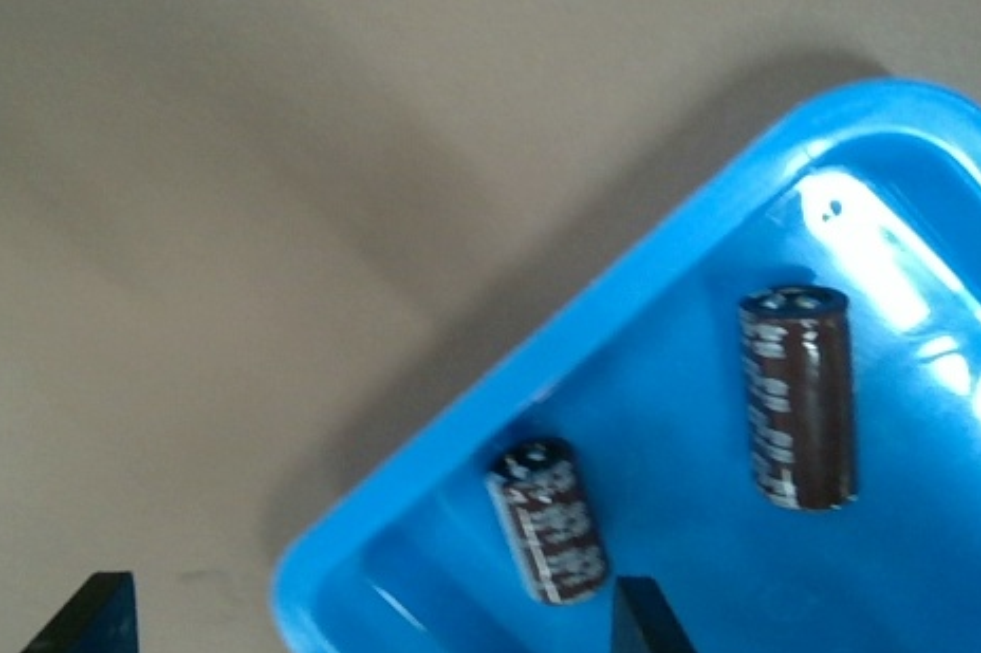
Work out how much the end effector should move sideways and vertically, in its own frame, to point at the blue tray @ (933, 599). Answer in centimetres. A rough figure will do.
18 cm right and 4 cm down
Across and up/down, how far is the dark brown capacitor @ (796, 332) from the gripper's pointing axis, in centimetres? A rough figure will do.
11 cm right and 5 cm up
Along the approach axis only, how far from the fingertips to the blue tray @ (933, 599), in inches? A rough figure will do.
4 in
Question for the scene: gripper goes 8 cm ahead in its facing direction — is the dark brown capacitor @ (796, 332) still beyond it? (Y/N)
N
